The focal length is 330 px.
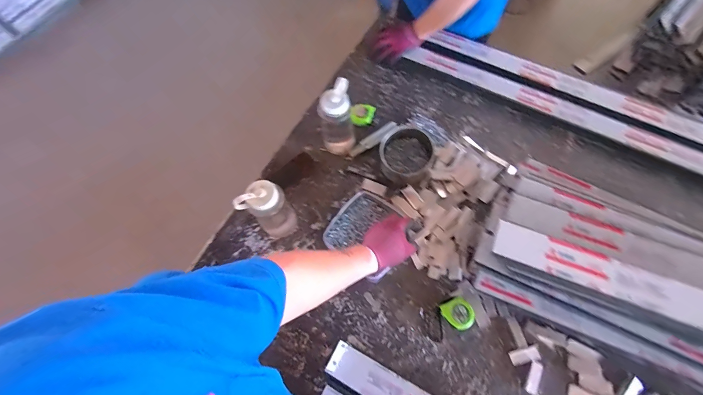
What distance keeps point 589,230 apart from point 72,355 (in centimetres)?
81.9

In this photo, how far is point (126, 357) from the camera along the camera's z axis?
0.223 m

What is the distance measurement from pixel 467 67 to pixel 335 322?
89.6 cm

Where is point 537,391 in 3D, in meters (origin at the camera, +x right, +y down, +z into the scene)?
(0.401, 0.419, 0.714)

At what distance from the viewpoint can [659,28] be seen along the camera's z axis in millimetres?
1555

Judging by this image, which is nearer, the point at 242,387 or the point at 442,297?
the point at 242,387

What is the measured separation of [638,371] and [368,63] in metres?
1.105

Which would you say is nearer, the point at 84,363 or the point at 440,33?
the point at 84,363

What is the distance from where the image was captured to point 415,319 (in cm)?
78.9

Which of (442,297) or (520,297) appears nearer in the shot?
(520,297)

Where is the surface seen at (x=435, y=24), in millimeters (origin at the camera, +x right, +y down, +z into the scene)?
(272, -557, 1064)

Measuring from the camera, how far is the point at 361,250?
0.601m

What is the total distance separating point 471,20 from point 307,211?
79.6 centimetres

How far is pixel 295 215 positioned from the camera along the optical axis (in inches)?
34.35

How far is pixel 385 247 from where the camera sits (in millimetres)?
650

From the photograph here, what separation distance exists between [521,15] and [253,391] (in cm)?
268.1

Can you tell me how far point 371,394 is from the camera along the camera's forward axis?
27.45 inches

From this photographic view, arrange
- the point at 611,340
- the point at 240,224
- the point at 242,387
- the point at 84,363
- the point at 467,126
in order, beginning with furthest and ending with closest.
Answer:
the point at 467,126 > the point at 240,224 > the point at 611,340 > the point at 242,387 > the point at 84,363

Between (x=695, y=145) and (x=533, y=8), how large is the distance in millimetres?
1790

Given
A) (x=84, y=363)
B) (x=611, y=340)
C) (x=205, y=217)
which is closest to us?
(x=84, y=363)

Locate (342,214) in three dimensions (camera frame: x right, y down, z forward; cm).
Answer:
(-2.5, 4.6, 87.1)

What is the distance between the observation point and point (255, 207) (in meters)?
0.726

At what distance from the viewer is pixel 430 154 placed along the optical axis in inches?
35.36
